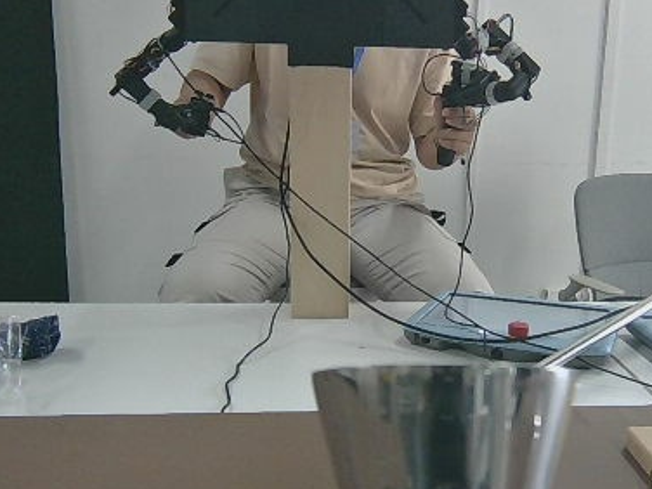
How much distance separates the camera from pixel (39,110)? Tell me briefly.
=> 236 centimeters.
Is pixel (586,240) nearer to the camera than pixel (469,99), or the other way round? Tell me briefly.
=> It's pixel (469,99).
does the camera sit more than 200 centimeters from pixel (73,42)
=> Yes
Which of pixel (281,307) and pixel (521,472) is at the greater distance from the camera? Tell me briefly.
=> I'd go with pixel (281,307).
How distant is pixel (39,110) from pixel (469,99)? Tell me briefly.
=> Looks like 143 centimeters.
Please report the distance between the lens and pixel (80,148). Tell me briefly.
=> Approximately 247 centimeters.
